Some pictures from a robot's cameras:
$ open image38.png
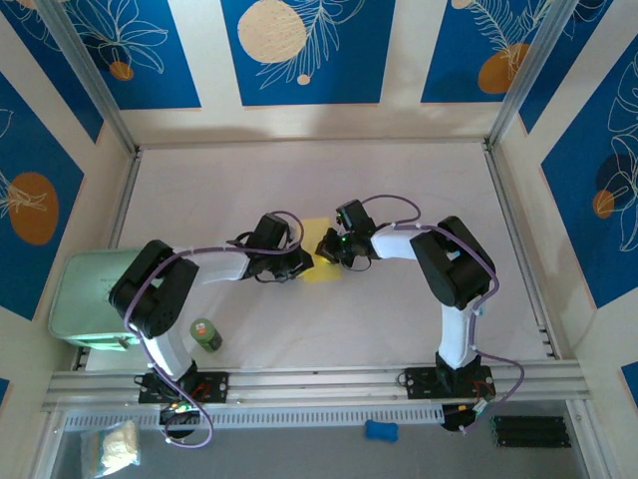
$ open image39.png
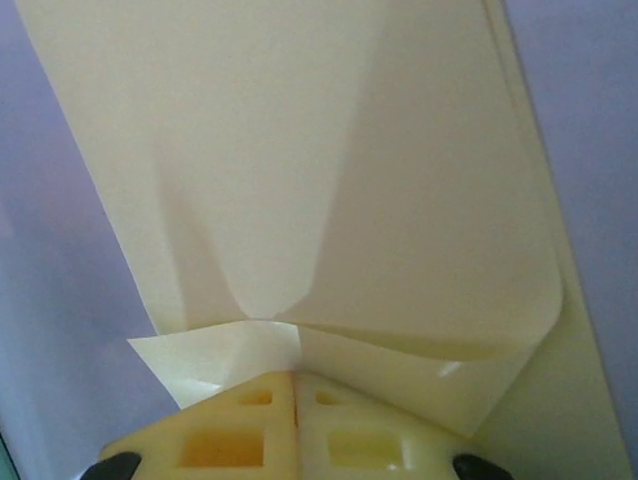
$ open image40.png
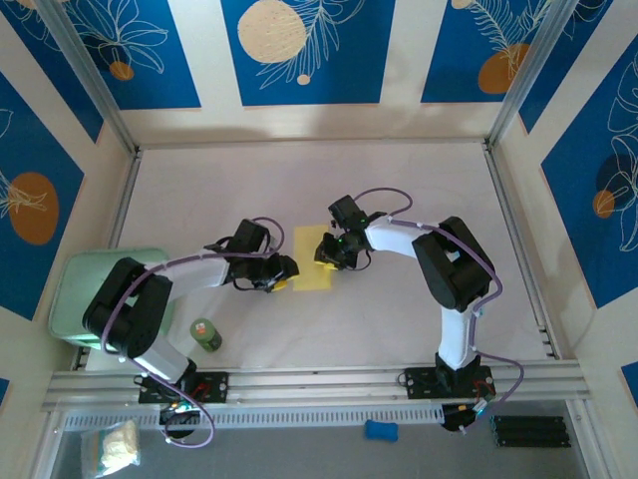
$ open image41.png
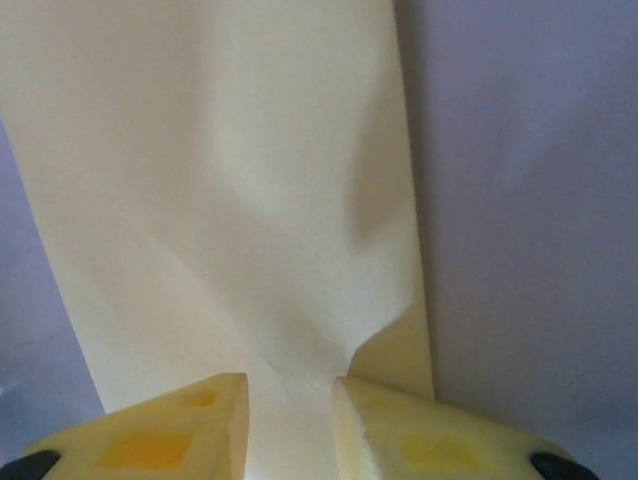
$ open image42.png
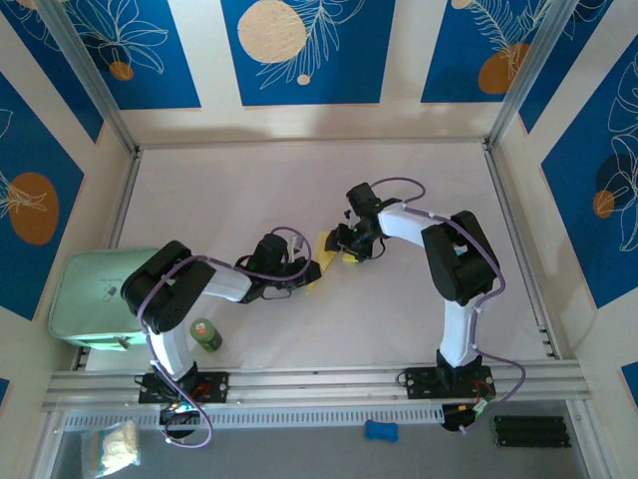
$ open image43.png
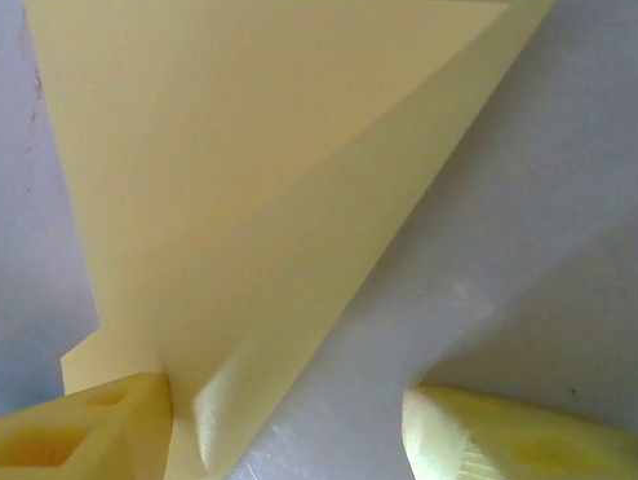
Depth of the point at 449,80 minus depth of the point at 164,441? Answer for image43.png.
roughly -27 millimeters

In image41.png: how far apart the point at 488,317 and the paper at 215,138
roughly 49 millimeters

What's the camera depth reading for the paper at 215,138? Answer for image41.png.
roughly 80 millimeters

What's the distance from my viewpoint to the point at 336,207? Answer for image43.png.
roughly 79 millimeters

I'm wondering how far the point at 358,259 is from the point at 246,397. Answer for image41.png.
roughly 33 millimeters

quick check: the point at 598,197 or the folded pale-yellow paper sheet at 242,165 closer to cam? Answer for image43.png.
the point at 598,197

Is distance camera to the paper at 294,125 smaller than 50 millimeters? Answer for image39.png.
nope

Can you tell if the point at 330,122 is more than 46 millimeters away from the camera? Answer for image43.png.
yep

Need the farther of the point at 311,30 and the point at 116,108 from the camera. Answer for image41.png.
the point at 116,108

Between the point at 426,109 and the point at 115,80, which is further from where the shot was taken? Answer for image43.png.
the point at 115,80

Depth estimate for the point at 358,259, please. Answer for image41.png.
roughly 77 millimeters

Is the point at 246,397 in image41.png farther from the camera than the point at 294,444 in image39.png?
yep

